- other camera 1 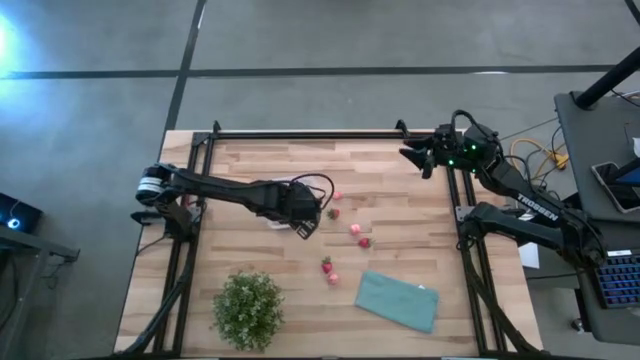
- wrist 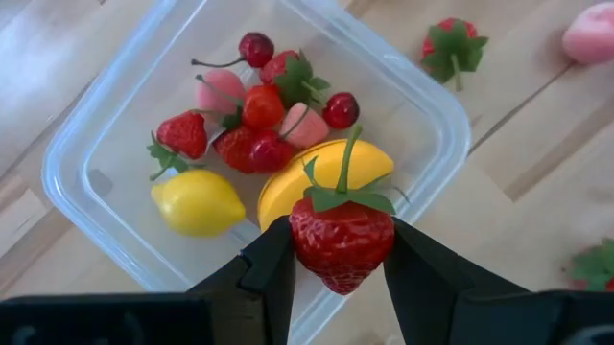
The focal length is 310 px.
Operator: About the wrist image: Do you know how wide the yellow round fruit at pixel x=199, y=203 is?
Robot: That'd be about 47 millimeters.
